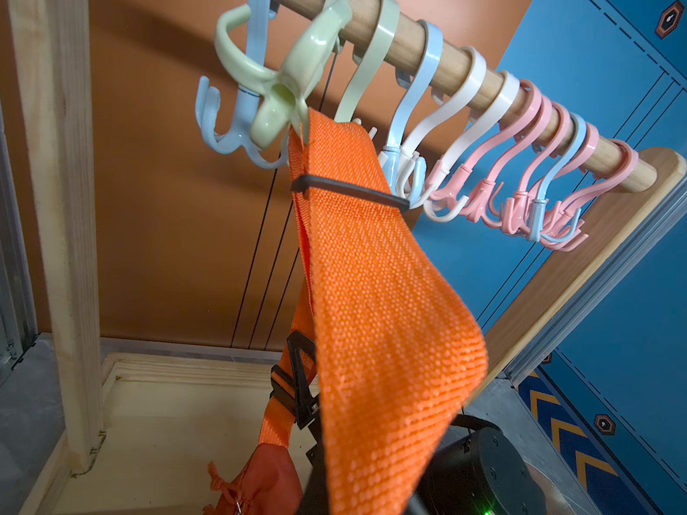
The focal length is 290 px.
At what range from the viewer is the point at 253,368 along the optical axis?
53.6cm

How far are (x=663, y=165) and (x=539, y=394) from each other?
792 millimetres

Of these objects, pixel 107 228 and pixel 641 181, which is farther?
pixel 107 228

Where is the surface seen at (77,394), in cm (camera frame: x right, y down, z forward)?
(-27.7, 13.4, 31.0)

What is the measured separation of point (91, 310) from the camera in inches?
11.57

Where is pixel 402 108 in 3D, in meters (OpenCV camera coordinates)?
(0.047, -0.110, 0.225)

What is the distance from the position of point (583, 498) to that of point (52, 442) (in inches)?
39.47

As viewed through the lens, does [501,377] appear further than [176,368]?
Yes

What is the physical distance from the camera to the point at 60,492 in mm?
360

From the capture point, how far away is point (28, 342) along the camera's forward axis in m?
0.500

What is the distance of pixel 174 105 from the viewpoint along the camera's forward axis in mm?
376

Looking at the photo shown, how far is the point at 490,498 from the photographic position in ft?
0.627

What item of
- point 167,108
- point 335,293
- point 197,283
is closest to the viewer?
point 335,293

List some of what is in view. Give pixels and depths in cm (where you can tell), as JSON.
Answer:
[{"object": "orange strap", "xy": [370, 267], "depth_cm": 11.8}, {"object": "black cable tie", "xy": [348, 193]}, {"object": "pale green hook", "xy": [286, 89]}]

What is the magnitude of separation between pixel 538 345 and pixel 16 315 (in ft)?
3.913

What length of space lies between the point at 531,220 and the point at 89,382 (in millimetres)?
496

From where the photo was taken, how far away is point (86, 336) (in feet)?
0.972

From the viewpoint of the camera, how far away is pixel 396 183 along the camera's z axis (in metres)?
0.258
